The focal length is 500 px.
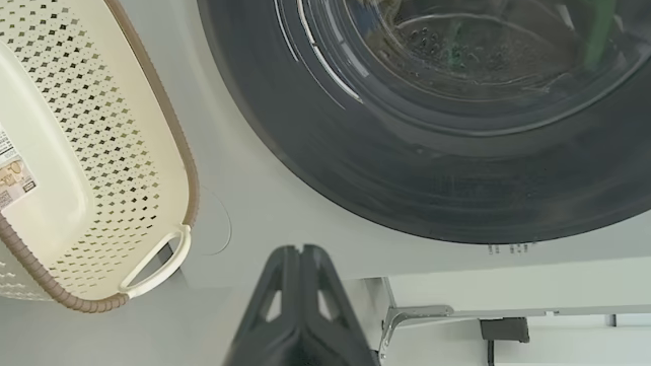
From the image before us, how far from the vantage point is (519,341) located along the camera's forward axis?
11.978ft

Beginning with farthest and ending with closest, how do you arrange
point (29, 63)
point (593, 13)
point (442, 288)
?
point (442, 288) > point (29, 63) > point (593, 13)

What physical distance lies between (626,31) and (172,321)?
608 millimetres

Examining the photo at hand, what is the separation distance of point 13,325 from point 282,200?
0.979 ft

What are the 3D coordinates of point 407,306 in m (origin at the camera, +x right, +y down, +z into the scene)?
(0.230, 0.356, 1.426)

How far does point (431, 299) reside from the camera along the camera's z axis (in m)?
1.392

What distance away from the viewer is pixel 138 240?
0.497 meters

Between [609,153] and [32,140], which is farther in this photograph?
[32,140]

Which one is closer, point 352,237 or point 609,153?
point 609,153

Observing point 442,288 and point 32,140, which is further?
point 442,288

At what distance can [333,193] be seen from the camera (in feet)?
1.590

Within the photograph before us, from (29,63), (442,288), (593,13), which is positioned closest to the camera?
(593,13)

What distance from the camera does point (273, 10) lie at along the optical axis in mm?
446

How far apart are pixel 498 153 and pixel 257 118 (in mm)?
222

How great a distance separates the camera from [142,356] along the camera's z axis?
61.0 centimetres

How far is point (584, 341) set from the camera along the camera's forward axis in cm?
349.5

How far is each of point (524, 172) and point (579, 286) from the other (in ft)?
3.180

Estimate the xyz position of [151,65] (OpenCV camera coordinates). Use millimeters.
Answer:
(-179, -120, 500)

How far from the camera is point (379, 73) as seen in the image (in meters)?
0.487

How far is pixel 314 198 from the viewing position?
1.777ft

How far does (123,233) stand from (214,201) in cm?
11.4

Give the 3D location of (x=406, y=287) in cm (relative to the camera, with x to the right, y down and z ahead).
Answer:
(22.0, 29.2, 138.2)

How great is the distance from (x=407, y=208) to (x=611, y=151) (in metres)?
0.173
